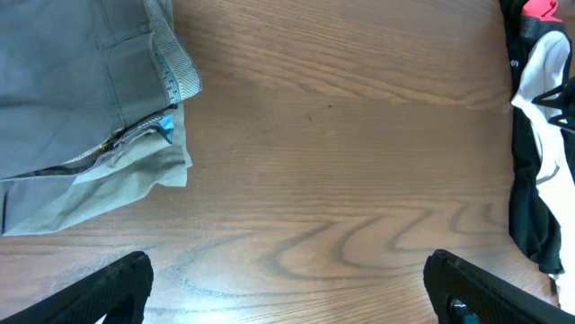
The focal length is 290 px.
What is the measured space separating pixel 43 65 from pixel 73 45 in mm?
29

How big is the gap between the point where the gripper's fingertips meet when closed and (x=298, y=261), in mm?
294

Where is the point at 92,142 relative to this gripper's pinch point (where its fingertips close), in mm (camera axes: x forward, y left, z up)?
(124, 148, 49)

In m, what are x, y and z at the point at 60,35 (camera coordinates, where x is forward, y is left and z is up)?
(0.247, 0.196, 0.108)

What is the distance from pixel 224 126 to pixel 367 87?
23.6 centimetres

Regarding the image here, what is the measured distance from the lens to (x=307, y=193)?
0.390 m

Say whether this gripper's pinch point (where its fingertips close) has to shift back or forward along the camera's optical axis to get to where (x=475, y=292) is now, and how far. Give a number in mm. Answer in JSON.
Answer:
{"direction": "back", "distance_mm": 24}

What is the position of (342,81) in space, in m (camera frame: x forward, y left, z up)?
(0.434, -0.079, 0.120)

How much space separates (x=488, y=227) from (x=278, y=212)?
420 millimetres

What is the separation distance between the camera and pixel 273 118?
1.252ft

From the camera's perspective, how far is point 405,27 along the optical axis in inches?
19.83

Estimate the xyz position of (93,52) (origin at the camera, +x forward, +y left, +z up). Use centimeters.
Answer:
(24.1, 16.4, 9.1)

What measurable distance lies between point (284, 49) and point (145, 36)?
19.8cm

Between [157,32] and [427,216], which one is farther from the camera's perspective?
[427,216]

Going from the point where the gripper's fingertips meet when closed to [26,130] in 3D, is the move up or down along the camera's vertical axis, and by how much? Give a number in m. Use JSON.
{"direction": "up", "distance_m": 0.055}

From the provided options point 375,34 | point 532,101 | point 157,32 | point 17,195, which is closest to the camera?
point 17,195

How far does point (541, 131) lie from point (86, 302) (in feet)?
2.549

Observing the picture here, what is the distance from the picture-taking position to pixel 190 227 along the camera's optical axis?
1.068 feet

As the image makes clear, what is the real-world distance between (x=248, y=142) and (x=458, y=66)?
0.448 m

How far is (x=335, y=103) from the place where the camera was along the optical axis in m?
0.424

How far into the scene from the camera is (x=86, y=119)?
21.0cm

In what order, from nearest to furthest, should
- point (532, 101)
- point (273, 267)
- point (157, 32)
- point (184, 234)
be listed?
point (157, 32), point (184, 234), point (273, 267), point (532, 101)

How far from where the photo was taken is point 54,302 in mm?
61

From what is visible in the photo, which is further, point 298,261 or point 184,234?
point 298,261

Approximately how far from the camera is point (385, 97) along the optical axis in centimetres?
46.6

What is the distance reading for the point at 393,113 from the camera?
46.9 cm

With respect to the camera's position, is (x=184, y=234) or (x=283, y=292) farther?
(x=283, y=292)
